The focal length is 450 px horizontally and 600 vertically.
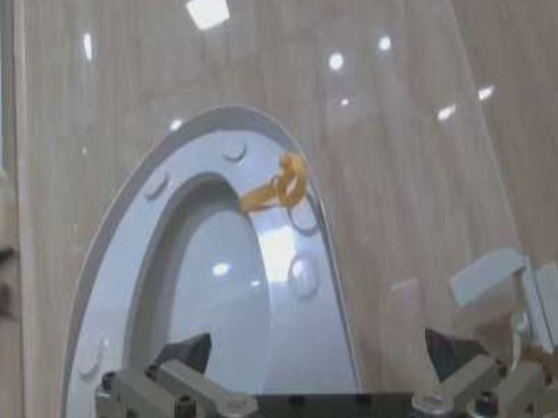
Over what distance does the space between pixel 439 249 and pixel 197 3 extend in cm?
70.1

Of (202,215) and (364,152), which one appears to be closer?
(202,215)

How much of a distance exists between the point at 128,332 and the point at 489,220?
1.920 ft

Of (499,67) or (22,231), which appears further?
(22,231)

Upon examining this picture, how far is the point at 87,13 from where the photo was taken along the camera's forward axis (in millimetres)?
1147

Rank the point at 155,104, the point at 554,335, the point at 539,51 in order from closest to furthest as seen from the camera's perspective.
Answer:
1. the point at 539,51
2. the point at 554,335
3. the point at 155,104

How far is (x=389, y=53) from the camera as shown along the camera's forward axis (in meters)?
0.906

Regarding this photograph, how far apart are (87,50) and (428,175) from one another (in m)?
0.840

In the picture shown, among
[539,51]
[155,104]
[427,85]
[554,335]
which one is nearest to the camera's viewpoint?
[539,51]

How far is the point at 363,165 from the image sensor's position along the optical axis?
86.3 cm

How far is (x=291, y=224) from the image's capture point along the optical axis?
22.34 inches

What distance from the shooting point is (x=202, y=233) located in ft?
2.247

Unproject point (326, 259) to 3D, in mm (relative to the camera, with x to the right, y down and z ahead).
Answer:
(56, 44, 522)

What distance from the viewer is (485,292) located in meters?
0.669

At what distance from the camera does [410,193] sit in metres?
0.814

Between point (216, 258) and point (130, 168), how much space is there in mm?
463

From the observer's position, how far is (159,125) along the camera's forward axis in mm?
1040

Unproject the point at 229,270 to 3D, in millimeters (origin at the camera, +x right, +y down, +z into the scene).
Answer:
(-68, 66, 642)

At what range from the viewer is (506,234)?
733 mm

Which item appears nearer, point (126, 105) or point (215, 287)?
point (215, 287)

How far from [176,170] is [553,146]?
518 millimetres

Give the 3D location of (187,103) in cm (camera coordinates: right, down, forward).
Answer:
(-20.3, -17.9, 103.3)

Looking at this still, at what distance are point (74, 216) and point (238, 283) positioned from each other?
0.582m
